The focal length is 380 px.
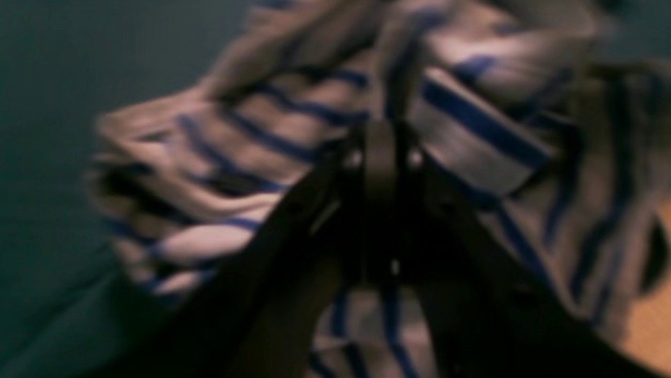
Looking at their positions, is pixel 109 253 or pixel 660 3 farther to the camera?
pixel 109 253

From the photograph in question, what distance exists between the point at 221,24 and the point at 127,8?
0.065m

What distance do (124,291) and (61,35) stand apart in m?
0.169

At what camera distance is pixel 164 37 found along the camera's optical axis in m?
0.246

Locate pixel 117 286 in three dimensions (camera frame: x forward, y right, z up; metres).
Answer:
(0.239, -0.126, -0.057)

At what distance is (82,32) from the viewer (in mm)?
258

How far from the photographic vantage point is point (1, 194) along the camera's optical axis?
259 millimetres

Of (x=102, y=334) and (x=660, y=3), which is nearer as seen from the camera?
(x=660, y=3)

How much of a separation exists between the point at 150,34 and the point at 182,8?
1.02 inches

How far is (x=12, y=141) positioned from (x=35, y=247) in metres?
0.069

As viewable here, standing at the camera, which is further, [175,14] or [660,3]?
[175,14]

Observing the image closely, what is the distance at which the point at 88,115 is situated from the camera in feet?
0.824

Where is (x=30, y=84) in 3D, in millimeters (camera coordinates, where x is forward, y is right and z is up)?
(263, -193, 67)

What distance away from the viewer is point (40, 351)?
24.5 centimetres

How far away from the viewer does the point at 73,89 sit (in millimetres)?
255

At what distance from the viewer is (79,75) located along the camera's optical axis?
10.07 inches

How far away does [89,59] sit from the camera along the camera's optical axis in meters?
0.255

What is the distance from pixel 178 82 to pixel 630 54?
0.257 m

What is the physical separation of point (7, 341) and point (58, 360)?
0.036m

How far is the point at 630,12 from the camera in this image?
18.1cm

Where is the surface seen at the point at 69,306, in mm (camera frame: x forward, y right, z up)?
(244, -156, -69)
